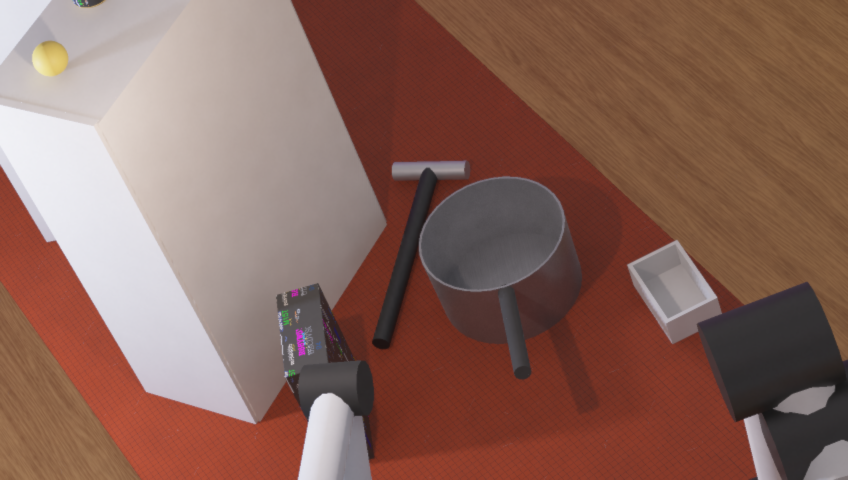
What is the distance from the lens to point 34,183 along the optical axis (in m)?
2.944

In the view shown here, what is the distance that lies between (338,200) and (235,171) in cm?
25.6

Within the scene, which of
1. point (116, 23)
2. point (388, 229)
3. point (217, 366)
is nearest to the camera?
point (116, 23)

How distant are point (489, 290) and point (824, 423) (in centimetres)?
81.8

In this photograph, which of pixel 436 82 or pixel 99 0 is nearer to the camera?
pixel 99 0

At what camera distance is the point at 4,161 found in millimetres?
3393

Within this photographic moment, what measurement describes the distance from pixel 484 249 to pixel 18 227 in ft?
2.486

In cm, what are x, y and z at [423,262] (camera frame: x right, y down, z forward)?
(-0.1, 3.0, 312.8)

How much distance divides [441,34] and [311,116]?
507 millimetres

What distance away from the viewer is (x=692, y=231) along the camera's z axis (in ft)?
14.461

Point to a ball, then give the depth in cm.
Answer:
(50, 58), 280.4 cm

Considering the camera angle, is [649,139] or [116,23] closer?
[116,23]

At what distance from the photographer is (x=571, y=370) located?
3.088 m

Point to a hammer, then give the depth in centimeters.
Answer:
[412,235], 329.3 centimeters

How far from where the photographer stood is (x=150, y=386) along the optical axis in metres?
3.250

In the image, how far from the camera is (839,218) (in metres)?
4.330

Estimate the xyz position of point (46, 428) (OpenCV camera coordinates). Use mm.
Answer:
(-725, 362, 4531)

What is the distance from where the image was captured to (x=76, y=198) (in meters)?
2.920

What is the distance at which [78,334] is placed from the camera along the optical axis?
11.090ft
